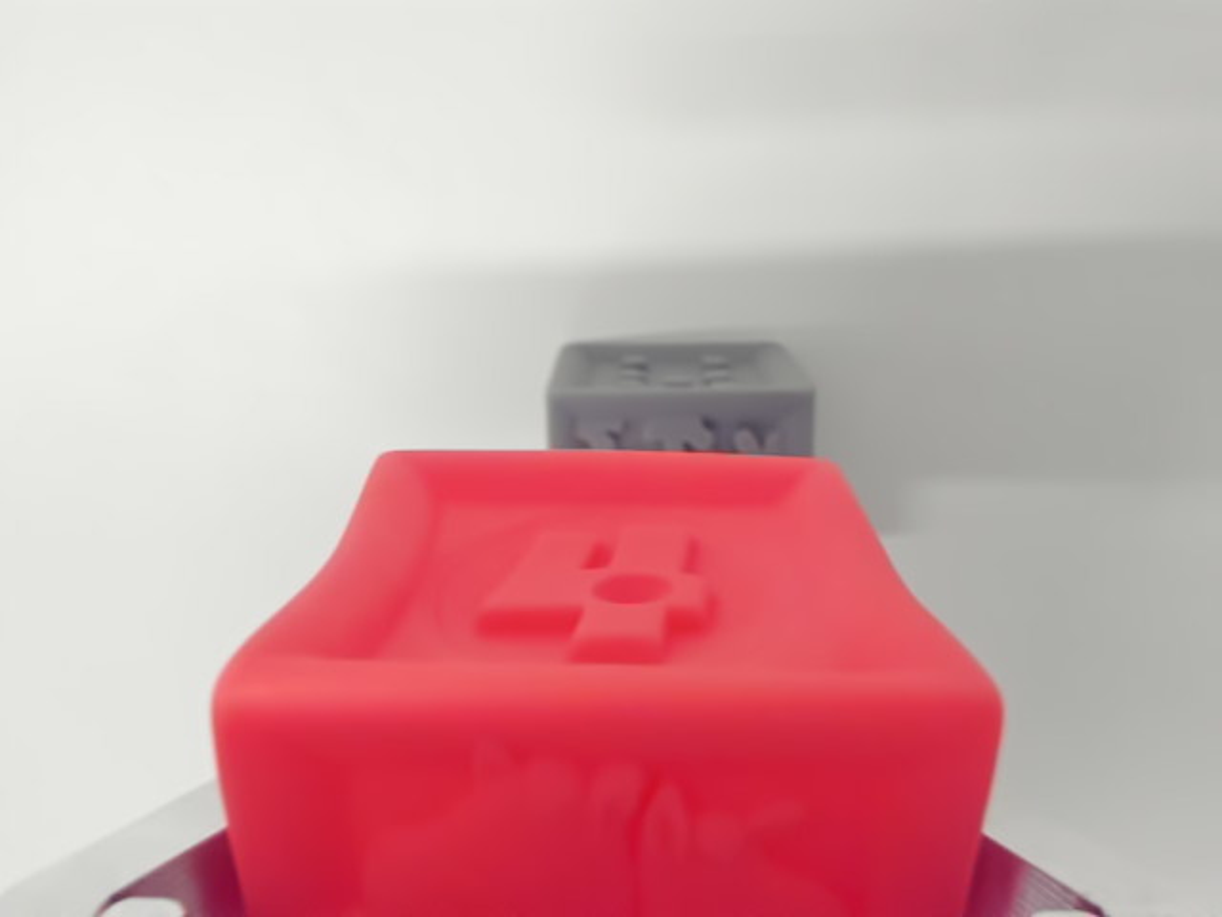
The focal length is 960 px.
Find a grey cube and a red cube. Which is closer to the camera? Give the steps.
Grey cube: pixel (732, 396), depth ~ 19.0 cm
Red cube: pixel (548, 778), depth ~ 7.0 cm
Comparison: 7.0 < 19.0
Answer: red cube
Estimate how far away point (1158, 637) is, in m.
0.261
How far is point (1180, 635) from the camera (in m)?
0.261
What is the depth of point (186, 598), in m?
0.260
